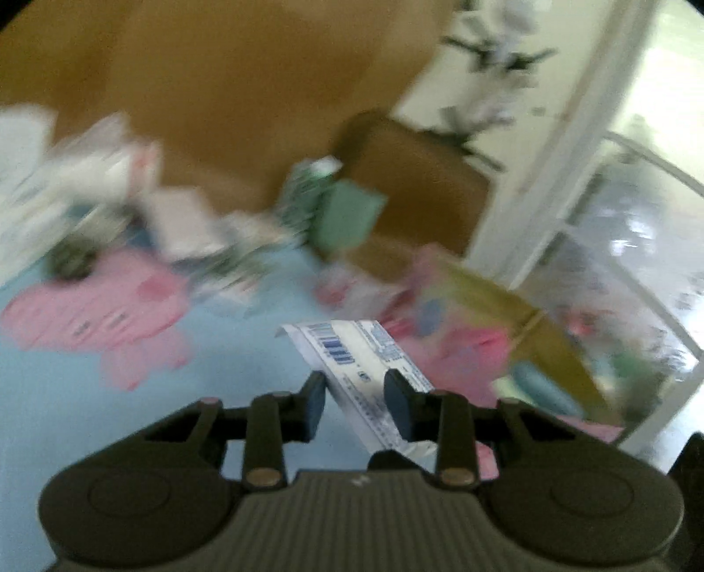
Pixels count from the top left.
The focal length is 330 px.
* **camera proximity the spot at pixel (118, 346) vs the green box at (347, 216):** the spot at pixel (118, 346)
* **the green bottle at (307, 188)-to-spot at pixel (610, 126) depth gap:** 0.099 meters
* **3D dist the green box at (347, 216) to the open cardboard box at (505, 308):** 0.323 meters
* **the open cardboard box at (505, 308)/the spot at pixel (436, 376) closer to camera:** the spot at pixel (436, 376)
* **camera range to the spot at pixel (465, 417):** 0.084 meters
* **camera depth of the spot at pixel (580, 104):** 0.540 meters
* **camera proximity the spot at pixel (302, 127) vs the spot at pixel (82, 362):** the spot at pixel (82, 362)
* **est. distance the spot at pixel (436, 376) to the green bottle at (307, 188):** 0.287 meters
